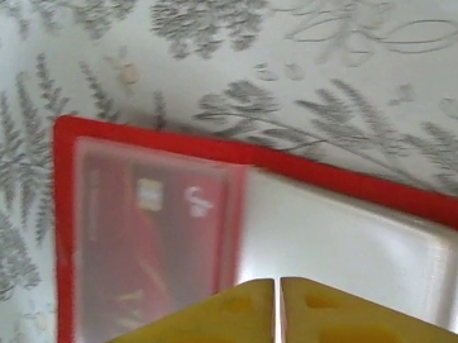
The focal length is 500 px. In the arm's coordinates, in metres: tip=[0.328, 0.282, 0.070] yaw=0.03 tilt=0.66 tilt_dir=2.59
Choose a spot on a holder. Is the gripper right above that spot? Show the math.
Holder: pixel (370, 253)
Spot straight below the gripper: (372, 230)
Error right in the image ≈ -0.001 m
Error up in the image ≈ -0.006 m
Image right, in the arm's axes = (cos(yaw), sin(yaw)) = (cos(0.03), sin(0.03)) = (1.000, 0.030)
Image up, in the arm's axes = (-sin(yaw), cos(yaw)) = (-0.030, 1.000)
Move = error right · image right + error up · image up = -0.001 · (1.000, 0.030) + (-0.006) · (-0.030, 1.000) = (-0.001, -0.006) m
Goal = tip + move = (0.328, 0.282) + (-0.001, -0.006) = (0.327, 0.276) m
Distance to move = √((-0.001)² + (-0.006)²) = 0.006 m
Lined up (within 0.02 m)? 0.006 < 0.02, so yes
